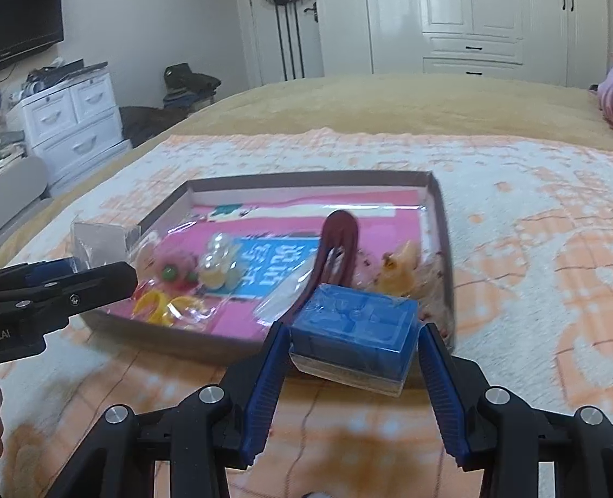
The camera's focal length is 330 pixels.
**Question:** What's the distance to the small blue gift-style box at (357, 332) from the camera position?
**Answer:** 109 millimetres.

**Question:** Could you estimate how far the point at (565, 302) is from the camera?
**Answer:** 190 millimetres.

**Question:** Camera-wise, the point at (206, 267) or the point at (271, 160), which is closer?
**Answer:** The point at (206, 267).

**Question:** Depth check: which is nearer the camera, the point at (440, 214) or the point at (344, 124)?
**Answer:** The point at (440, 214).

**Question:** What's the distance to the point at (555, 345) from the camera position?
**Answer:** 165 millimetres.

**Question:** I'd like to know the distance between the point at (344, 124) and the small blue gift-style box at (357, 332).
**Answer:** 622 millimetres.

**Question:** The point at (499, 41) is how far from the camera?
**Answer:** 1811 millimetres.

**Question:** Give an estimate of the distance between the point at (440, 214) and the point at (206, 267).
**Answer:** 200 millimetres.

